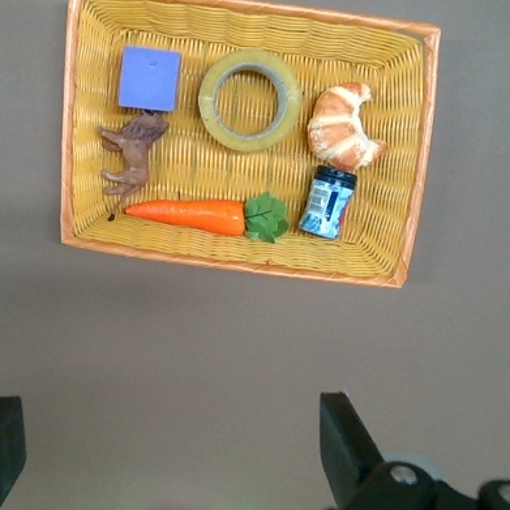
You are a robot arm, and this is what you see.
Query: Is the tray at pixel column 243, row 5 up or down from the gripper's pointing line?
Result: up
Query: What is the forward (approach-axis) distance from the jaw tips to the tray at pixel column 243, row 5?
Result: 0.373 m
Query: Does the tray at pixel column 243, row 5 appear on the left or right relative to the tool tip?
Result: right
